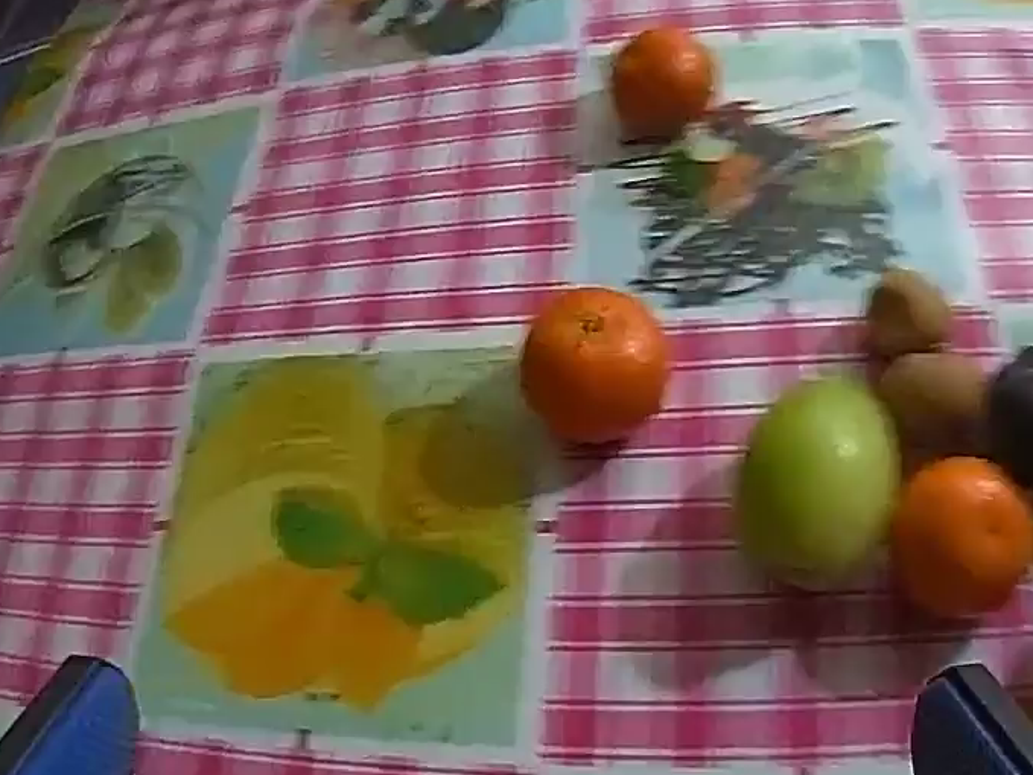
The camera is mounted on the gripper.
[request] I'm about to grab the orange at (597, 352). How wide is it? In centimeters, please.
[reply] 3.7 centimeters
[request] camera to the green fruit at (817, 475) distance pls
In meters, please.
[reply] 0.196 meters
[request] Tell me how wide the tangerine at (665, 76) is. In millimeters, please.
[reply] 34 millimeters
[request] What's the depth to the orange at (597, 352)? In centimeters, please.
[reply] 22.8 centimeters
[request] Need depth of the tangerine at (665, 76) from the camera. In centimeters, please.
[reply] 28.0 centimeters
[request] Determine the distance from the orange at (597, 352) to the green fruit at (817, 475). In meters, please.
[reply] 0.062 meters
